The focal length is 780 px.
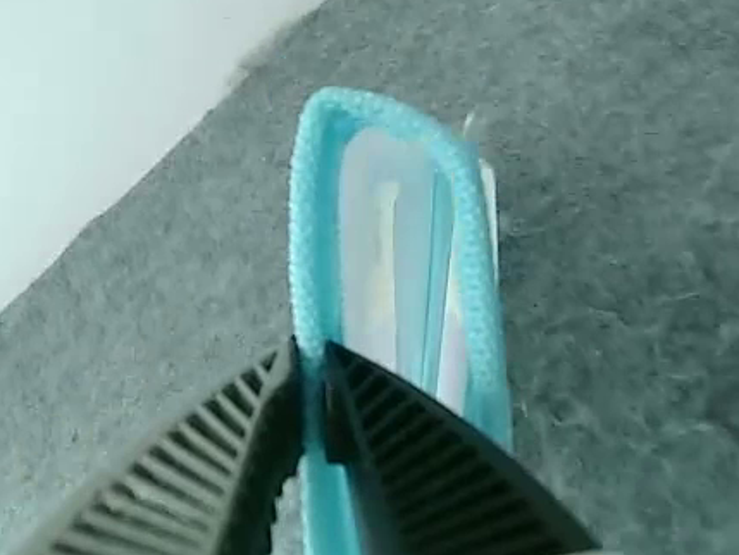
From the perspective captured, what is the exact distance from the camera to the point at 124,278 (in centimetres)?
45.7

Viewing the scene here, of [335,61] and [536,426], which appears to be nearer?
[536,426]

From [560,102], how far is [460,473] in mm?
281

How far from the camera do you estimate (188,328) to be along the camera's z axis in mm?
418

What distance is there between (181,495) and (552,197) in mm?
268

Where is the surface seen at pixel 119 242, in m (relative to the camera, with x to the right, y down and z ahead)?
(-0.152, -0.022, 0.471)

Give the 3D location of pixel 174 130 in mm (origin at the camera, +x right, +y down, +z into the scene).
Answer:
(-125, -95, 495)

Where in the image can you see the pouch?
[393, 240]

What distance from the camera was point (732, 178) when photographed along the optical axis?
11.74 inches

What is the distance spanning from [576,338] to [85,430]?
270mm

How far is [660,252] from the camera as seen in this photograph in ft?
0.991

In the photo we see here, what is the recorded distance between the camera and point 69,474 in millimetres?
421

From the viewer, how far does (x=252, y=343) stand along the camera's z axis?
0.392 m

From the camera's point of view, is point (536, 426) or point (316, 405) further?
point (536, 426)

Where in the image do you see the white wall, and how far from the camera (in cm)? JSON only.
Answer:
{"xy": [24, 19], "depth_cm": 40.9}

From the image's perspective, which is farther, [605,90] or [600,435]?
[605,90]

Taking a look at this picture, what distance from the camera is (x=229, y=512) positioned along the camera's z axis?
0.089 meters

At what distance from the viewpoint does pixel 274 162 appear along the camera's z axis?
430 mm
